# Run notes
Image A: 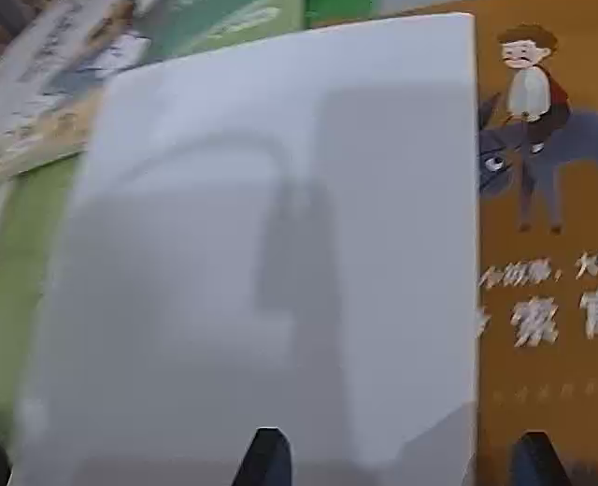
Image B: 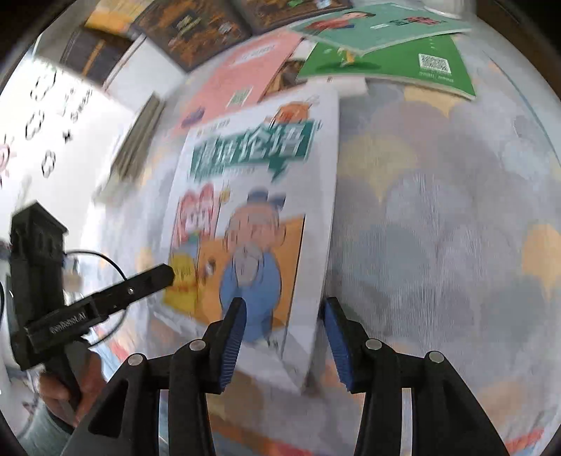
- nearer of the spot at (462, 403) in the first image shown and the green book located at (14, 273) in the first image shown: spot at (462, 403) in the first image shown
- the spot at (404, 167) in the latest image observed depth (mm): 118
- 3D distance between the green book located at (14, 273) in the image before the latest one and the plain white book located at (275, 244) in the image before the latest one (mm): 140
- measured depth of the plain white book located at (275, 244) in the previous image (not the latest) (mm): 182
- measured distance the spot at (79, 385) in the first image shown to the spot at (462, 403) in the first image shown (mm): 135
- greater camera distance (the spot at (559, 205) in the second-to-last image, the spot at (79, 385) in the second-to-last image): spot at (79, 385) in the second-to-last image
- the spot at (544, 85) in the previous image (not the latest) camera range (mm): 173
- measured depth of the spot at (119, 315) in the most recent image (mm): 257
